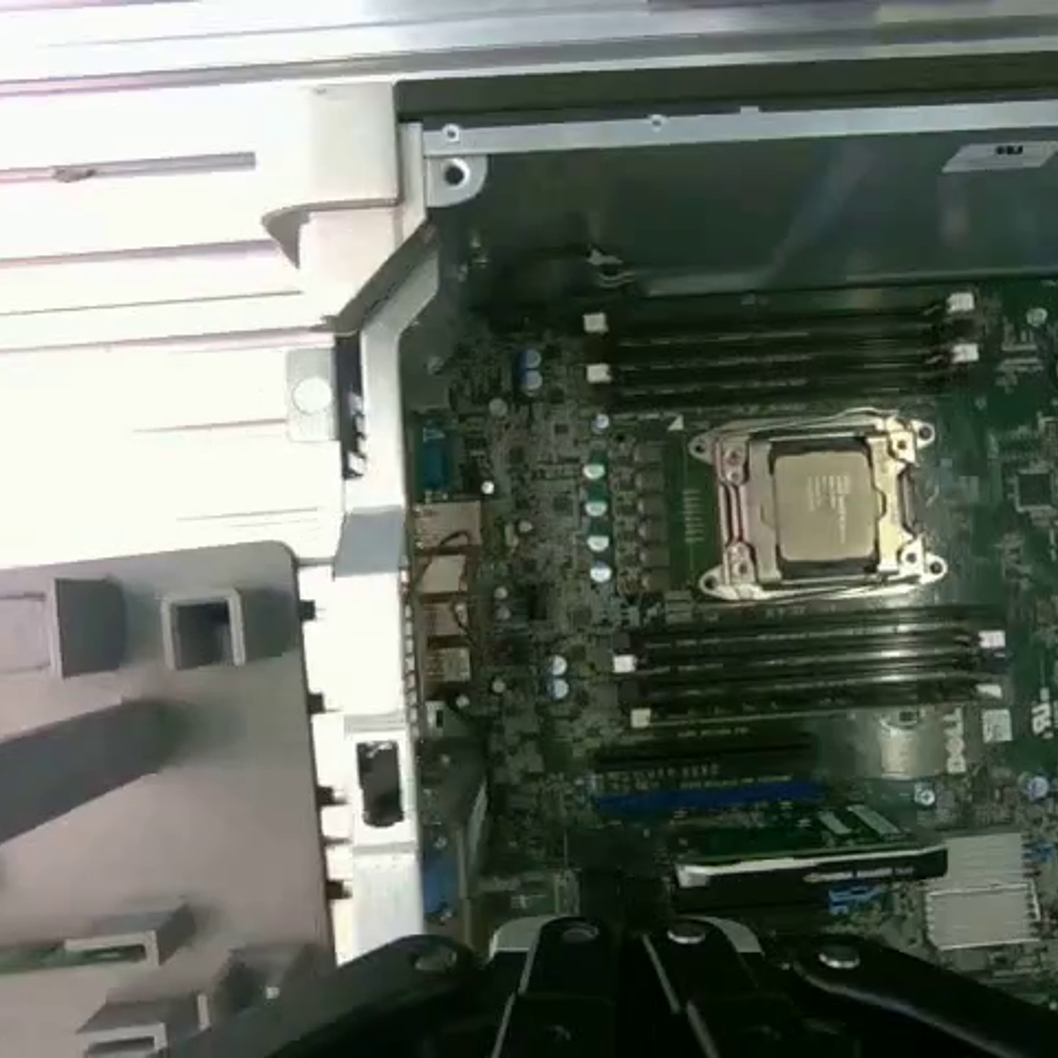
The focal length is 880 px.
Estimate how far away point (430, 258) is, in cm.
22.4
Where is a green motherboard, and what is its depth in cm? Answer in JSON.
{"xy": [787, 589], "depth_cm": 35.5}
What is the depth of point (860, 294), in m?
0.36
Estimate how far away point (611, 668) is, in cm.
35.1
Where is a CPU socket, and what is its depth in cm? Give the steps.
Position in the image: (812, 490)
Endpoints: (810, 420), (824, 596)
Size in the image = √((824 - 810)² + (596 - 420)²) = 177 px
True size ≈ 7.2 cm
Distance from the camera = focal length × true size / size in the image = 880 × 7.2 / 177 = 35.8 cm
